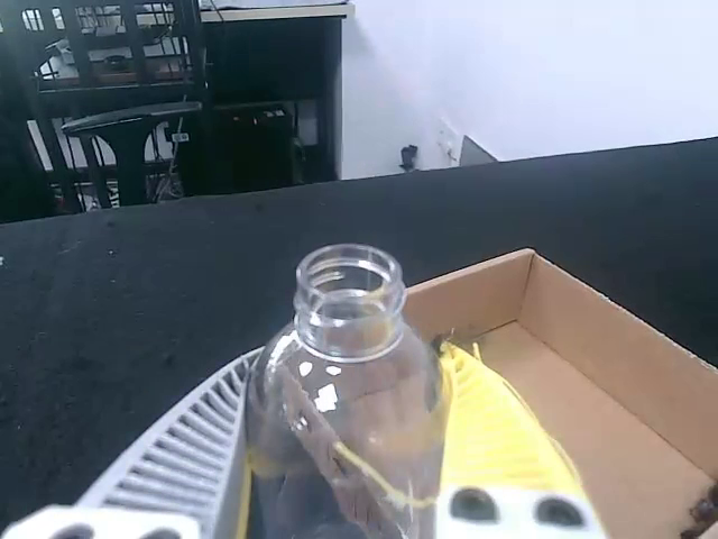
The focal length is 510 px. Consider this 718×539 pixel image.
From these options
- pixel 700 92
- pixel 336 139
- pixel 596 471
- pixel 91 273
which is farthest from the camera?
pixel 336 139

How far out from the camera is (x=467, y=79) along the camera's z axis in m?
1.514

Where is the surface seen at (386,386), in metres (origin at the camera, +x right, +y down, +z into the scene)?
(0.008, 0.024, 0.098)

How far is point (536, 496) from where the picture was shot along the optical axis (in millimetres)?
76

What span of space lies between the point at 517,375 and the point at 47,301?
0.306 meters

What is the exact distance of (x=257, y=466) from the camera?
10.1 cm

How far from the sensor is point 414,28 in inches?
66.57

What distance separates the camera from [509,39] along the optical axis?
4.184 feet

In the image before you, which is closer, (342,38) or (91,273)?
(91,273)

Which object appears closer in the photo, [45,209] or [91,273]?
[91,273]

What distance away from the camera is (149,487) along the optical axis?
82mm

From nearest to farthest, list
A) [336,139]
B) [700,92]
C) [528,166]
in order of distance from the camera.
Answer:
[528,166]
[700,92]
[336,139]

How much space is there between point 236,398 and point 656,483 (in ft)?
0.750

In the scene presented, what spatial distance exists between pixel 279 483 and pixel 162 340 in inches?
9.39

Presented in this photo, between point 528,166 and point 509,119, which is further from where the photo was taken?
point 509,119

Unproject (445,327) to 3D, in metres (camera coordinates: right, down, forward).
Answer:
(0.058, 0.037, 0.296)

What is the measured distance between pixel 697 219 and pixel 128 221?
48.8 centimetres

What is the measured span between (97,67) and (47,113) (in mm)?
135

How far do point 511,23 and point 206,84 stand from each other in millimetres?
762

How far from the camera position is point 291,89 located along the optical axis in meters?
1.575

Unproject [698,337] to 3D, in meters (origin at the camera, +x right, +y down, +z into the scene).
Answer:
(0.225, 0.047, 0.327)

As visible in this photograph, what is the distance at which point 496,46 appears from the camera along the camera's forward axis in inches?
52.77

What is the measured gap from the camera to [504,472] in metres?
0.087
